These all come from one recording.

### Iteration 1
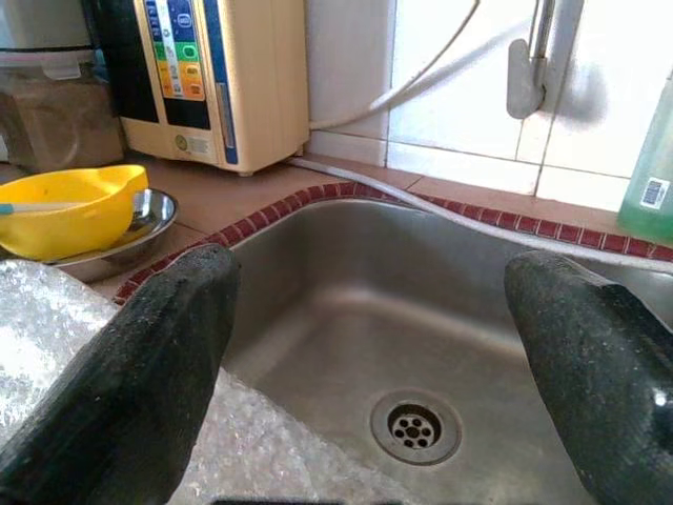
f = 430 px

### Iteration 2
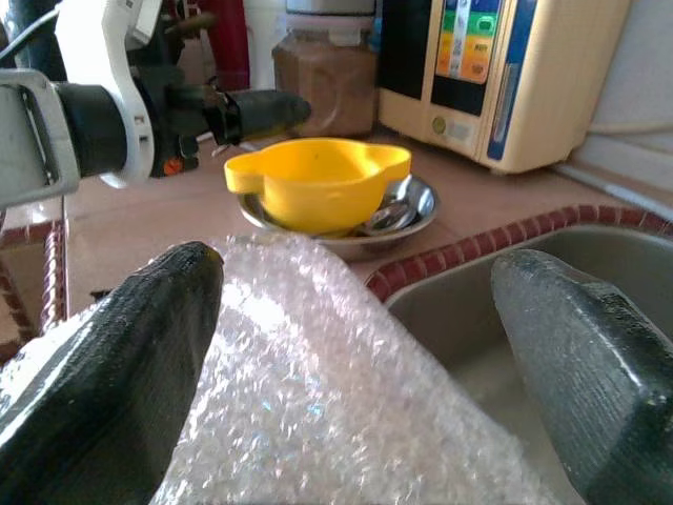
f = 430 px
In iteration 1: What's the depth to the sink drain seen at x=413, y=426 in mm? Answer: 406 millimeters
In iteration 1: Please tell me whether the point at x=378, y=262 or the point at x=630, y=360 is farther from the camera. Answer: the point at x=378, y=262
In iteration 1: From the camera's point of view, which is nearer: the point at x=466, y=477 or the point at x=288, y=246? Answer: the point at x=466, y=477
